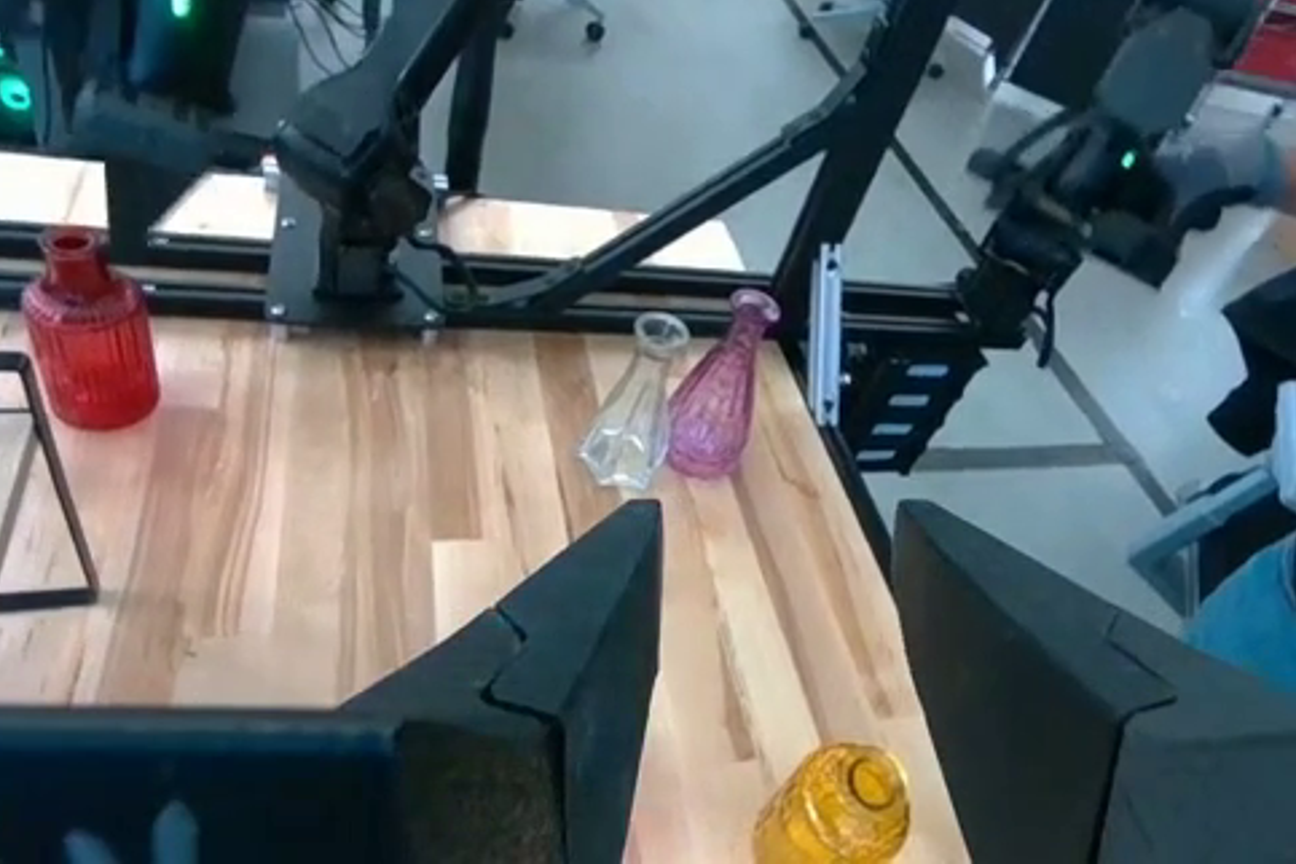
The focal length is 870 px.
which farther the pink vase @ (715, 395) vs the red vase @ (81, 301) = pink vase
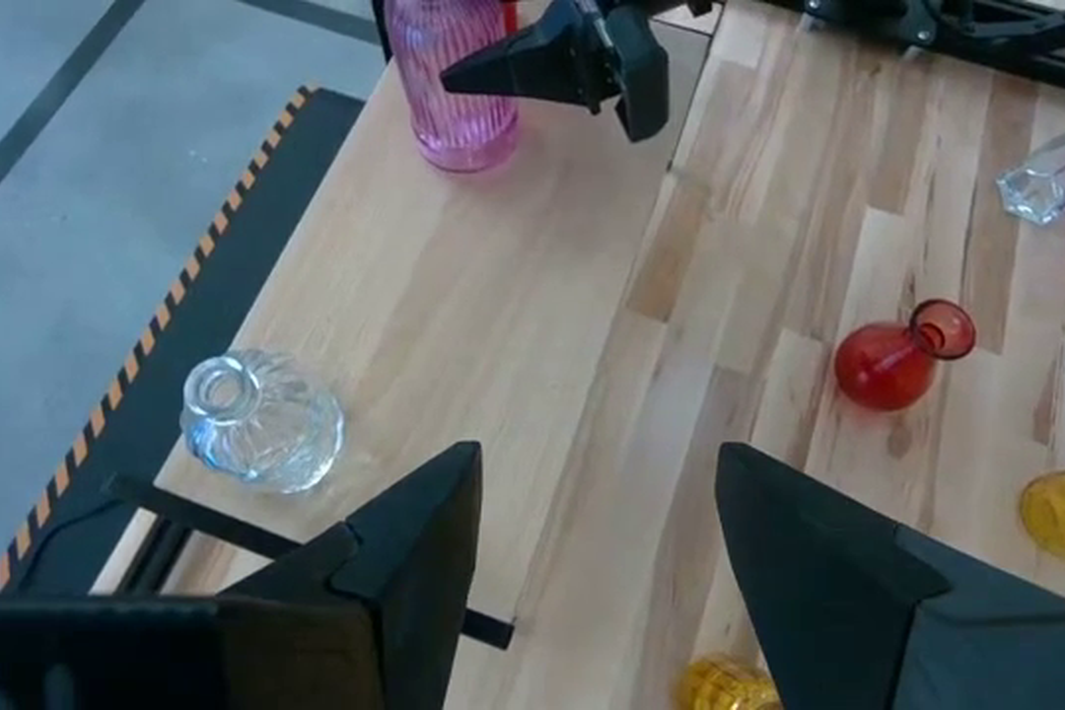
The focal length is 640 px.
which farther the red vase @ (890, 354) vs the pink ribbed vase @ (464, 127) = red vase
